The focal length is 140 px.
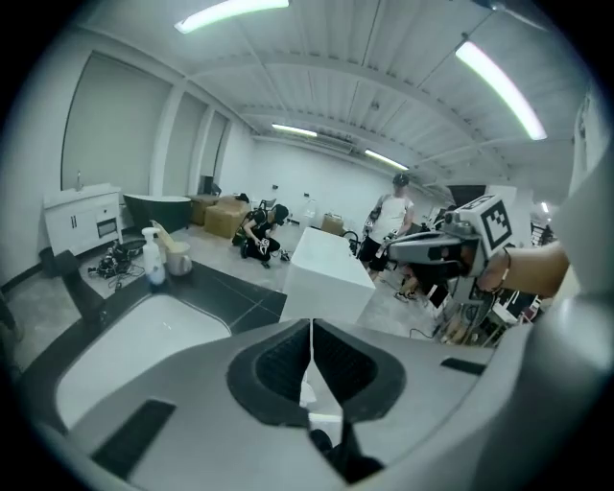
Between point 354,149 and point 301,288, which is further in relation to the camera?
point 354,149

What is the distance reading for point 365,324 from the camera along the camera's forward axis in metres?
1.523

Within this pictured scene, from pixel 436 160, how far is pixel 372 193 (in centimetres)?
218.1

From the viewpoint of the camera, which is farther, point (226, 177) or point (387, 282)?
point (226, 177)

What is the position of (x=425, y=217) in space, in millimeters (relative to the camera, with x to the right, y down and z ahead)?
(4215, -1147, 4534)

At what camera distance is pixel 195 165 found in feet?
8.111

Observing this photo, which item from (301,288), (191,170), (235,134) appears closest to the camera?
(301,288)

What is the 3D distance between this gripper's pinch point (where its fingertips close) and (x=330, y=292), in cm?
113.3

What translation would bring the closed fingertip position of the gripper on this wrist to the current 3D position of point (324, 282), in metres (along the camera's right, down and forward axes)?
(0.097, 0.225, 1.039)

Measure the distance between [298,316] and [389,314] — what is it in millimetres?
1349

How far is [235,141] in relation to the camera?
3.299 metres

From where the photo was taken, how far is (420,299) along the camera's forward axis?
245.6 centimetres

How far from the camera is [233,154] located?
3457 millimetres

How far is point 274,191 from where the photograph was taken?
472.8cm

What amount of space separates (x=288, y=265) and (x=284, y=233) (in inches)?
67.15

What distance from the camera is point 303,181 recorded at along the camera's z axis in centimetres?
456.7

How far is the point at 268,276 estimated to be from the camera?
1817mm

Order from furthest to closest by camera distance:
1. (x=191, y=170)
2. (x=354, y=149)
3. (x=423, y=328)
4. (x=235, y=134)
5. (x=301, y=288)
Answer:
(x=354, y=149) > (x=235, y=134) > (x=191, y=170) > (x=423, y=328) > (x=301, y=288)

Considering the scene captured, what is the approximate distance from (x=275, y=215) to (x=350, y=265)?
3.840 feet

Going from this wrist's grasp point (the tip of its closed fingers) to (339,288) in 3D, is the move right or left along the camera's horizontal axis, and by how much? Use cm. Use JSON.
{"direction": "right", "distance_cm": 21.8}

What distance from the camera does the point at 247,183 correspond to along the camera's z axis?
465.4 cm

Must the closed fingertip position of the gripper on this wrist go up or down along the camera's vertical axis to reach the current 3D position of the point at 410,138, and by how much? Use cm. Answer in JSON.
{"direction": "up", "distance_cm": 232.7}

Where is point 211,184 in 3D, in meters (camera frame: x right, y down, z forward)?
(-2.539, -1.613, 3.091)

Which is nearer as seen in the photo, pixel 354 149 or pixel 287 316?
pixel 287 316

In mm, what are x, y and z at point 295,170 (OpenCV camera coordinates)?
(-520, -2578, 4452)

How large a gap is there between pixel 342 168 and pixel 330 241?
337.4 centimetres

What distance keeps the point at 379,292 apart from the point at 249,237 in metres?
2.262
